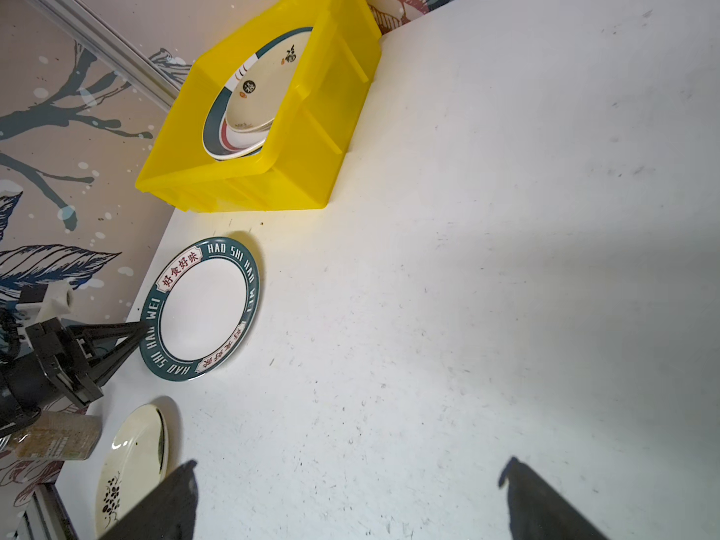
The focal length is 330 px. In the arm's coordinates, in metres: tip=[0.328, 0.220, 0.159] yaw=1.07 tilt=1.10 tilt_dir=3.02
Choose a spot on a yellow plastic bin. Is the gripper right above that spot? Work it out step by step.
Yellow plastic bin: at (287, 177)
Where the gripper would land: (492, 483)
Error right in the image ≈ -0.128 m
Error up in the image ≈ 0.252 m
Image right, in the arm's axes = (cos(yaw), sin(yaw)) = (cos(1.07), sin(1.07)) = (0.480, 0.877)
Image up, in the arm's axes = (-sin(yaw), cos(yaw)) = (-0.877, 0.480)
Move = error right × image right + error up × image up = -0.128 × (0.480, 0.877) + 0.252 × (-0.877, 0.480) = (-0.282, 0.009) m
New position = tip + move = (0.328, 0.220) + (-0.282, 0.009) = (0.046, 0.229) m
Length of the move = √((-0.282)² + 0.009²) = 0.282 m
Lined up (within 0.02 m)? 0.282 ≥ 0.02, so no
